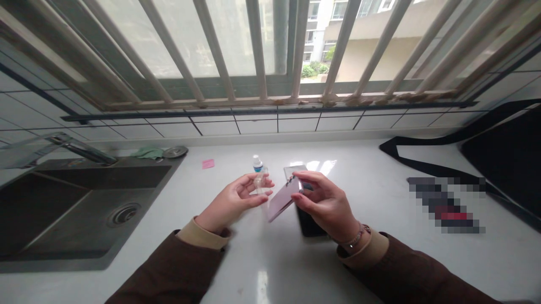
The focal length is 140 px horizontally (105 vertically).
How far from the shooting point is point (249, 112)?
1.482 feet

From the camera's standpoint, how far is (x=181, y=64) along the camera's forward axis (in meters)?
0.353

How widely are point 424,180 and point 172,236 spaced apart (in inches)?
25.26

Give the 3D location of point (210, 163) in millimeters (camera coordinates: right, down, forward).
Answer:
(-232, 51, 492)

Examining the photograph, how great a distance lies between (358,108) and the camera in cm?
45.6

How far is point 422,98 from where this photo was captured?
431 millimetres

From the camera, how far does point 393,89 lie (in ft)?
1.389

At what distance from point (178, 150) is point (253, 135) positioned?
305mm

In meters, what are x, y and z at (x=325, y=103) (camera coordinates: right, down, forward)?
(0.164, -0.208, 0.434)

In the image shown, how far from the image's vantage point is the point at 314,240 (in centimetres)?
28.5

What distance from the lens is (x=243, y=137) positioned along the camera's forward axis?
21.41 inches

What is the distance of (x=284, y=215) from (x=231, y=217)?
5.90 inches

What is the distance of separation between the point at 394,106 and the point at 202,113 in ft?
2.108

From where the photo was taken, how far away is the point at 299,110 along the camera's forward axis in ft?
1.489

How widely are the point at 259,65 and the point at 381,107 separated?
1.386 feet

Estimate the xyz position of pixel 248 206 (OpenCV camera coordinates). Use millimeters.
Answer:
(-45, 123, 232)

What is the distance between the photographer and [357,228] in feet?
0.739
